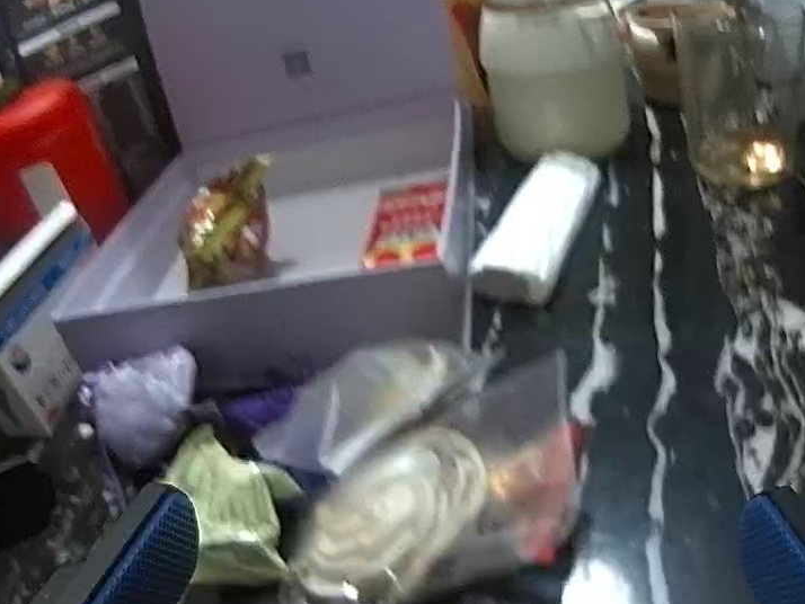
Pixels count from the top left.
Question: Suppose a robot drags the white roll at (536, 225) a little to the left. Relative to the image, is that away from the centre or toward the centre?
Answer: Toward the centre.

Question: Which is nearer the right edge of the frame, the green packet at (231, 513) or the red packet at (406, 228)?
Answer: The red packet.

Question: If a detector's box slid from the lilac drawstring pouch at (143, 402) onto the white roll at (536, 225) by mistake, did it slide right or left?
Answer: Right.

